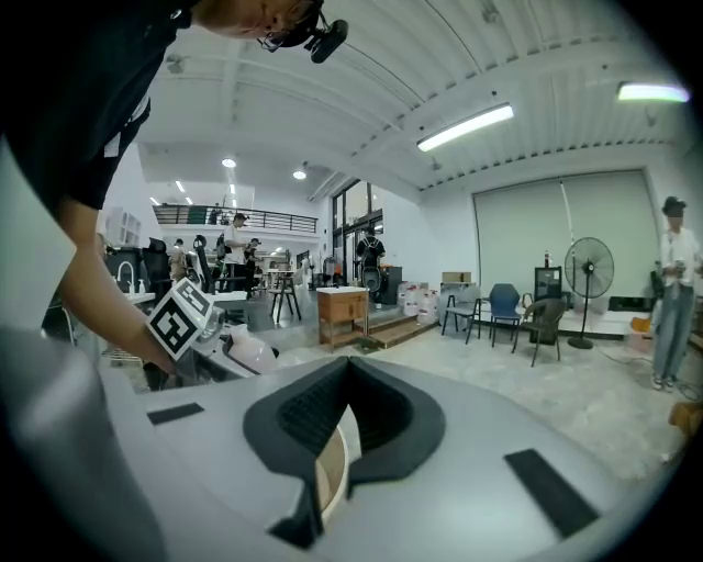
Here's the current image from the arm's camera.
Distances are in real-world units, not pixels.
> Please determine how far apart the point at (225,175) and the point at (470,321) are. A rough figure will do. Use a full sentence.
The real-world distance between the point at (225,175) and the point at (470,321) is approximately 942 cm.
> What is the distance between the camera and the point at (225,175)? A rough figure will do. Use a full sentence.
The distance between the lens and the point at (225,175) is 534 cm.
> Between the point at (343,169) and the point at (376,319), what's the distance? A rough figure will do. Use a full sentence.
The estimated distance from the point at (376,319) to the point at (343,169) is 249 cm.
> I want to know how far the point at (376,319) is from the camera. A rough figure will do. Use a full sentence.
The point at (376,319) sits 260 cm from the camera.
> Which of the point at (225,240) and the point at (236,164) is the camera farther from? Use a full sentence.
For the point at (225,240) versus the point at (236,164), the deeper object is the point at (236,164).
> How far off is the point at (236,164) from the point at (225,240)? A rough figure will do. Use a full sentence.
A string stretched from the point at (225,240) to the point at (236,164) would measure 538 cm.
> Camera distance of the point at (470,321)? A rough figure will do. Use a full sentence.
The distance between the lens and the point at (470,321) is 249 cm.
